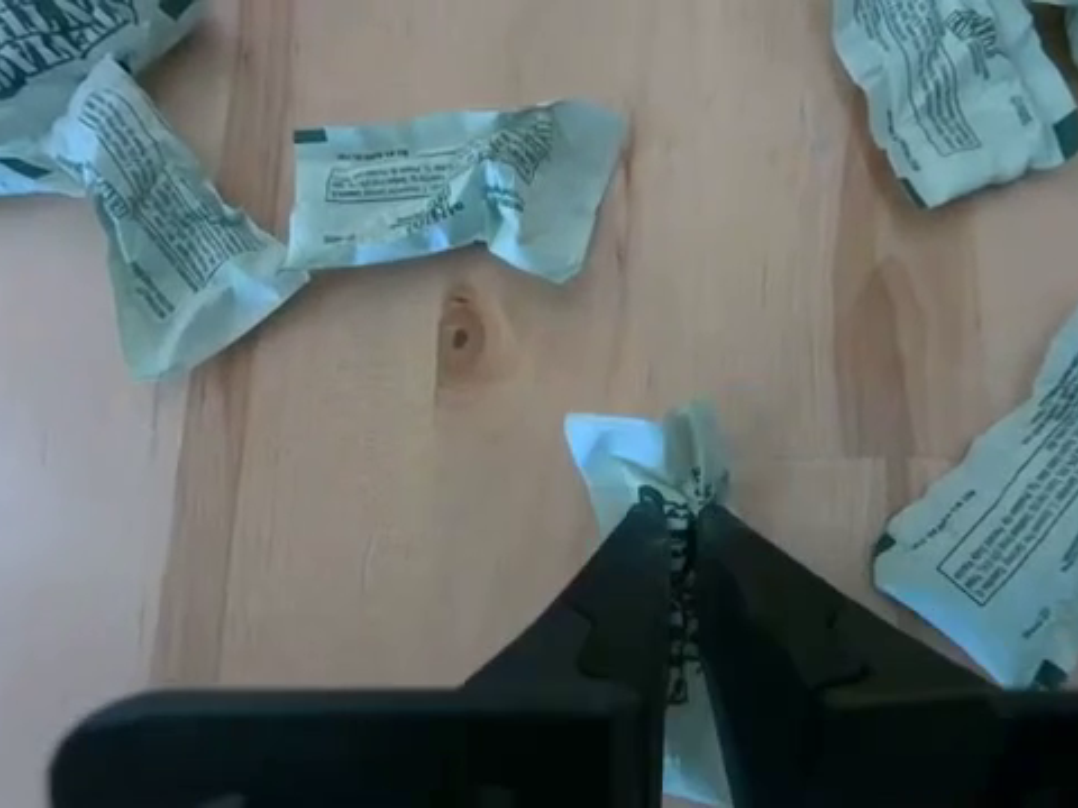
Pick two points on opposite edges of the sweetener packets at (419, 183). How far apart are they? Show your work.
True size ~ 5.3 cm
Opposite edges: (295, 177), (602, 193)
Size in the image = sqrt((602 - 295)**2 + (193 - 177)**2) = 307 px
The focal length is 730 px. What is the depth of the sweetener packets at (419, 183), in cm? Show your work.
Depth = focal length * true size / size in the image = 730 * 5.3 / 307 = 12.6 cm
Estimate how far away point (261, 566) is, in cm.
11.5
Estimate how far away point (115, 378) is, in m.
0.124
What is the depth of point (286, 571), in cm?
11.5
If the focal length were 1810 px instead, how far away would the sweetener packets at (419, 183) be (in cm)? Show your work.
Depth = focal length * true size / size in the image = 1810 * 5.3 / 307 = 31.2 cm
